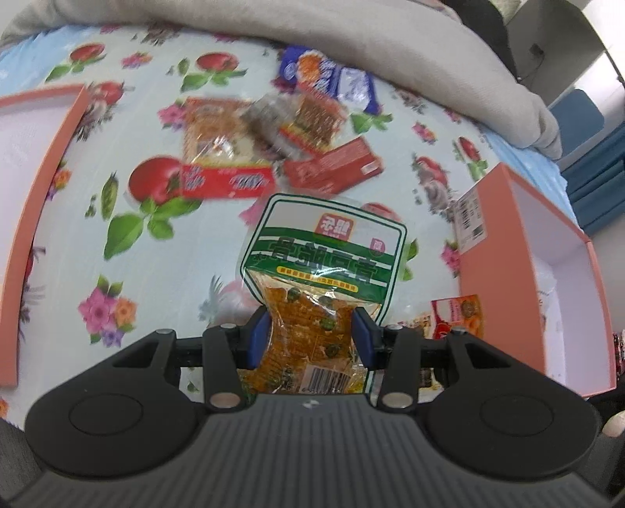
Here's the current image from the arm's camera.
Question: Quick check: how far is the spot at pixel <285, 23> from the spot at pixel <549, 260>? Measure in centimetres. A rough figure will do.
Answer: Best guess: 70 centimetres.

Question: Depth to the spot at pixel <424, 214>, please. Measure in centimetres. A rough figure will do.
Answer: Around 39 centimetres.

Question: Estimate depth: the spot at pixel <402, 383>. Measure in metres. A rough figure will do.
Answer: I'd estimate 0.07 metres.

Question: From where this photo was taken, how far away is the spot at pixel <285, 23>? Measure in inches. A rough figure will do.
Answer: It's about 16 inches away.

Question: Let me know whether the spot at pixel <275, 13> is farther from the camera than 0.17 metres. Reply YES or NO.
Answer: YES

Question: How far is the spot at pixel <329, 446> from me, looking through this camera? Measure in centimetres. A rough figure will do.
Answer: The spot at pixel <329, 446> sits about 5 centimetres away.

